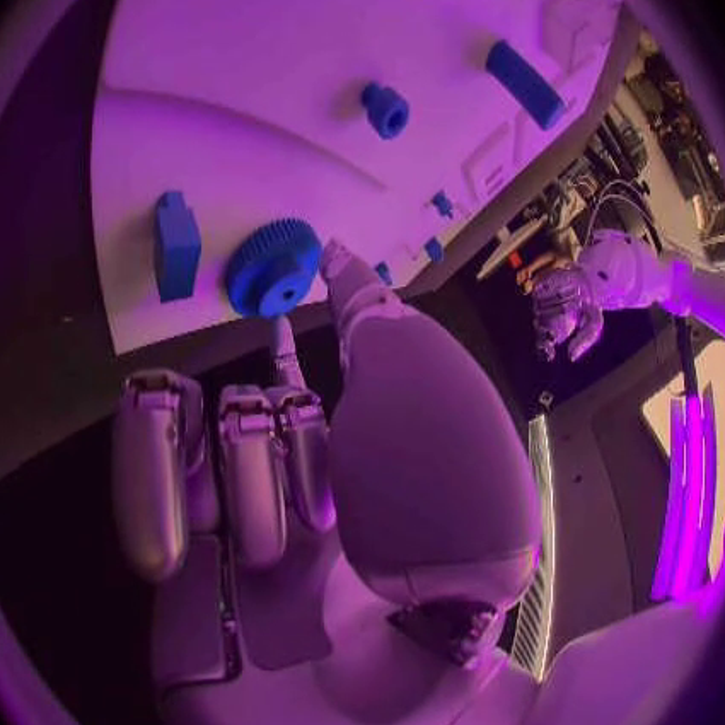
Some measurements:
1. Where in the image do you see a squarish blue block, and how far from the camera (in cm)? Answer n/a if you can't see it.
x=176, y=243, 4.8 centimeters
2. Distance between point x=536, y=377 and point x=277, y=120 please
Roughly 317.7 centimeters.
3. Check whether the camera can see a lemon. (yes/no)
no
